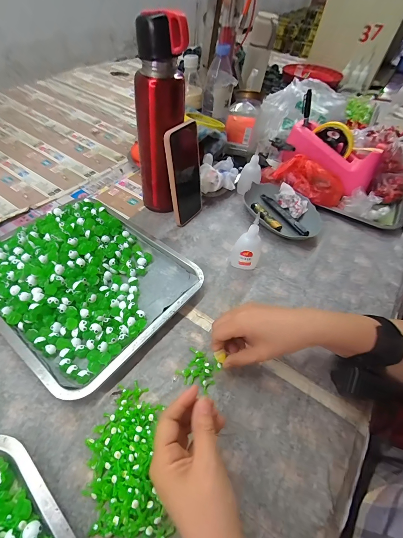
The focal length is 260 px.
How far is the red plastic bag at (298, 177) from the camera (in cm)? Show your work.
Endpoints: (264, 168), (340, 202)
Real size ≈ 17.3 cm
Apparent size = √((340 - 264)² + (202 - 168)²) = 83 px
Depth = focal length · real size / apparent size = 260 · 17.3 / 83 = 54.2 cm
